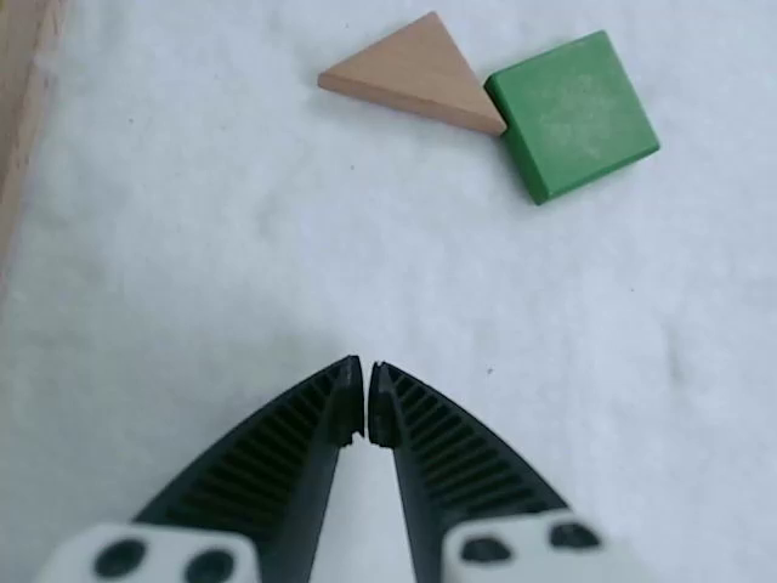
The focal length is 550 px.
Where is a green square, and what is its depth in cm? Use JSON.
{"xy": [567, 102], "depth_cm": 14.0}
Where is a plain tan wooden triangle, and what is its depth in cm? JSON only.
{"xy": [417, 72], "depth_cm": 13.5}
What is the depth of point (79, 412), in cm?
12.6
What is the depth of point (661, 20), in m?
0.153
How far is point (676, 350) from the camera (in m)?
0.149
